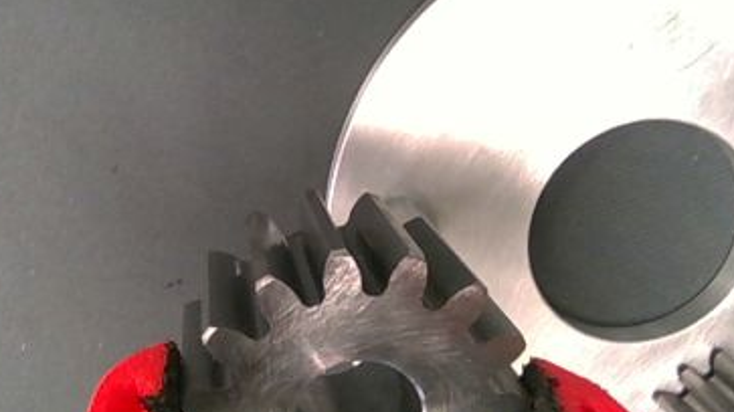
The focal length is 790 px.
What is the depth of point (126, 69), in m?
0.16
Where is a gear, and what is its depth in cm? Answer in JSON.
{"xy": [354, 404], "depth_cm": 9.7}
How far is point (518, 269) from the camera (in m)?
0.16
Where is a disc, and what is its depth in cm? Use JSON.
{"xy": [666, 61], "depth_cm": 15.2}
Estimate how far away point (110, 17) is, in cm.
15.6
